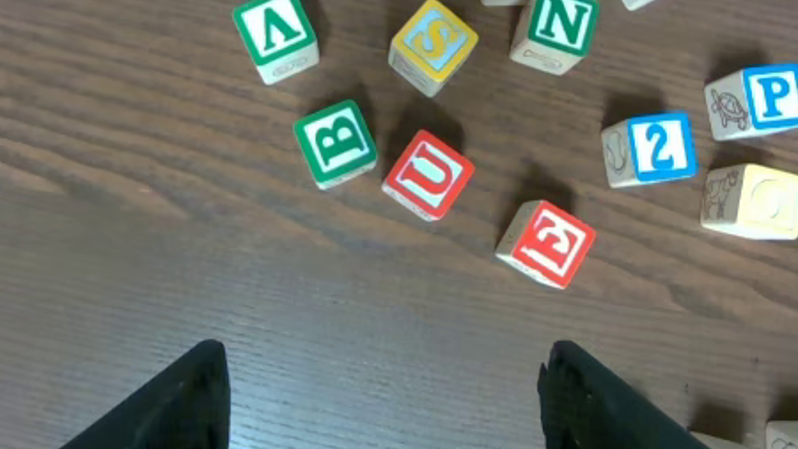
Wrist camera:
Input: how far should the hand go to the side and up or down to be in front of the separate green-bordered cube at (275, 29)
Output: left 4.7 cm, up 1.5 cm
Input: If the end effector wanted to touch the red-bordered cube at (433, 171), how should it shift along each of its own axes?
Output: right 2.4 cm, down 4.1 cm, forward 16.0 cm
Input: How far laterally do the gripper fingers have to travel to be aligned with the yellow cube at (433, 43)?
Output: right 2.5 cm
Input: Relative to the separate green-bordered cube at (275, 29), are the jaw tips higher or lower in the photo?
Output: lower
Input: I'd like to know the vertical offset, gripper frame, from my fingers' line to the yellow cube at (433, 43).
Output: up 0.8 cm
